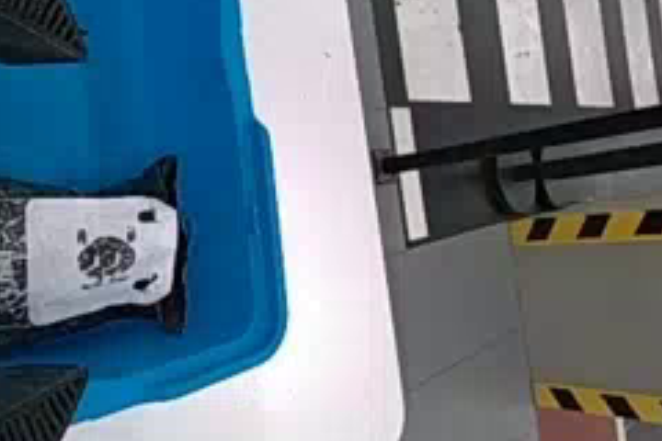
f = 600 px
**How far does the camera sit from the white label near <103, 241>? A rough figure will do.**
10 inches.

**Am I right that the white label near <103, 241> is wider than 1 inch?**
Yes.

